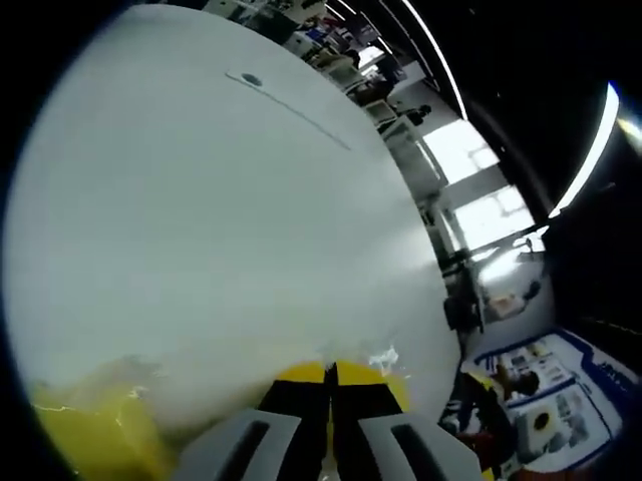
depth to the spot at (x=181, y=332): 3 inches.
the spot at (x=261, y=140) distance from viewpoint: 8 inches.
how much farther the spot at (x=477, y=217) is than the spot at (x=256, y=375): 138 inches.
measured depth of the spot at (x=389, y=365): 9 inches.
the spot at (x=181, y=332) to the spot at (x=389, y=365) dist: 9 inches.
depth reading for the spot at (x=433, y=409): 11 inches.
